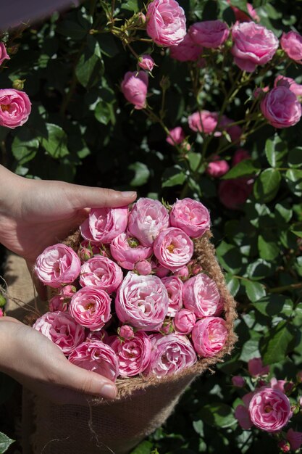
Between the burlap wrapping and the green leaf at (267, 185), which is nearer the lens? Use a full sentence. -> Checking the green leaf at (267, 185) against the burlap wrapping, the one with less depth is the burlap wrapping.
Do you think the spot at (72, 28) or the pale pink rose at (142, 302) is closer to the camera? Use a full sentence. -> From the camera's viewpoint, the closer of the spot at (72, 28) and the pale pink rose at (142, 302) is the pale pink rose at (142, 302).
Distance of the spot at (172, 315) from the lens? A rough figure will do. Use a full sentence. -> The z-distance from the camera to the spot at (172, 315) is 821 mm.
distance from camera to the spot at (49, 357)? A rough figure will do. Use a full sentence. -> The spot at (49, 357) is at a depth of 772 mm.
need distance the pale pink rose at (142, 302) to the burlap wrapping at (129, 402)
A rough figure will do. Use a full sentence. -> The vector from the pale pink rose at (142, 302) to the burlap wrapping at (129, 402) has a length of 107 mm.
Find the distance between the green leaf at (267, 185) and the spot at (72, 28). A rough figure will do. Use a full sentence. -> The green leaf at (267, 185) and the spot at (72, 28) are 262 mm apart.
